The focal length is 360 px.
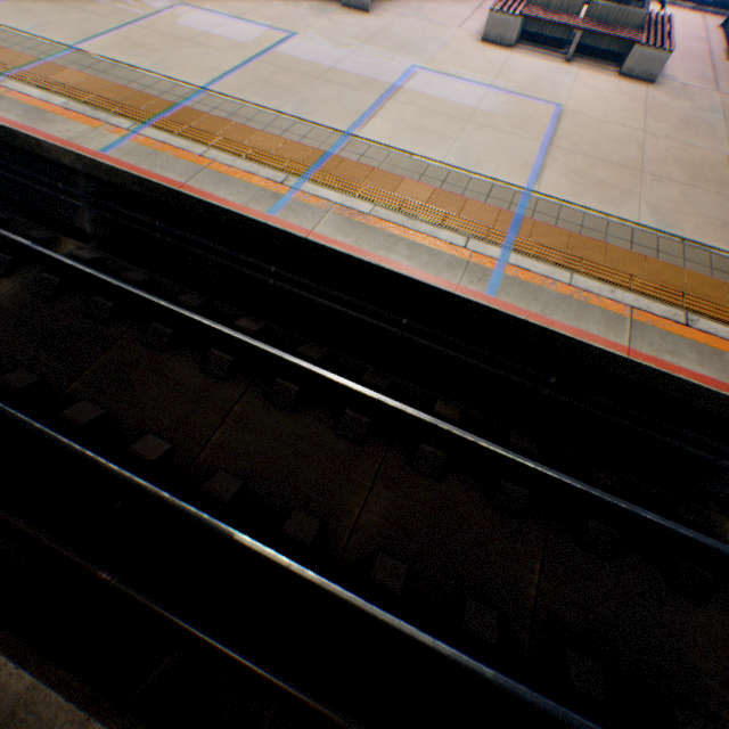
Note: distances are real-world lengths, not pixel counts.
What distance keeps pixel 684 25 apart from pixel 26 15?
658 inches

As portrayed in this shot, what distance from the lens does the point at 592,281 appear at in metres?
4.59

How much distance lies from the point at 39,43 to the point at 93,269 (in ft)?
18.6

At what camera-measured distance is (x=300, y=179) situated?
17.4 ft

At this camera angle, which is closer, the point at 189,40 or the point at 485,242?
the point at 485,242

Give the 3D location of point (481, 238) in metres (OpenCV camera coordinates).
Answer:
(1.56, -1.68, 4.88)

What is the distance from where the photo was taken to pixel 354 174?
5457 mm

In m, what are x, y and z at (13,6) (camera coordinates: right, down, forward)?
(-7.58, -7.72, 7.86)

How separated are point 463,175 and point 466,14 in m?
7.63

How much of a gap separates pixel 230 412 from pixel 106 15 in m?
9.70

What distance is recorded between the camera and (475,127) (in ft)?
21.2

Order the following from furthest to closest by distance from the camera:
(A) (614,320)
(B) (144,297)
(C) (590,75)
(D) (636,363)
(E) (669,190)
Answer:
(C) (590,75), (E) (669,190), (B) (144,297), (A) (614,320), (D) (636,363)

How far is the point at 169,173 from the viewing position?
5188 millimetres

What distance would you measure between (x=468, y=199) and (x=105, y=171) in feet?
17.5

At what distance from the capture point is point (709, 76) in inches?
335

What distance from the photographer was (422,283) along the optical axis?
14.5ft

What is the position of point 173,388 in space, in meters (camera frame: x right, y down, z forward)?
(-2.50, 0.32, 4.77)

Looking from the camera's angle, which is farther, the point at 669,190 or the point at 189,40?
the point at 189,40

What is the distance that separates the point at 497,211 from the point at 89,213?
651 centimetres

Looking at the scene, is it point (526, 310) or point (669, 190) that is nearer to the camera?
point (526, 310)

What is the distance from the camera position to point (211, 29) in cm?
795

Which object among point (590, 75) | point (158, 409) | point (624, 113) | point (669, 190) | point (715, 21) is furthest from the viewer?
point (715, 21)

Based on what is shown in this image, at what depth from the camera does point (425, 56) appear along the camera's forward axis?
798cm
